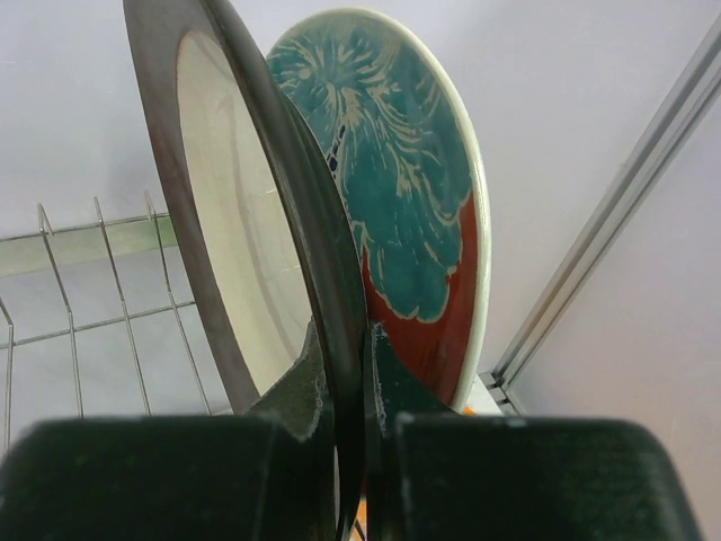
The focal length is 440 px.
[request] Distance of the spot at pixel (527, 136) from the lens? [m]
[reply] 0.401 meters.
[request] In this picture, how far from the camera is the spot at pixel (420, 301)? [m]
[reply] Somewhere near 0.158 meters.
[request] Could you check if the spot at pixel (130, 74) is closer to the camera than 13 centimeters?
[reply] no
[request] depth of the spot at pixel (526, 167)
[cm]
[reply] Looks like 42.8 centimeters.
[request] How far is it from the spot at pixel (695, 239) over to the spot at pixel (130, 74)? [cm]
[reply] That's roughly 52.6 centimeters.
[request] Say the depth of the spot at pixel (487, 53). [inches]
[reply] 12.9 inches, roughly.
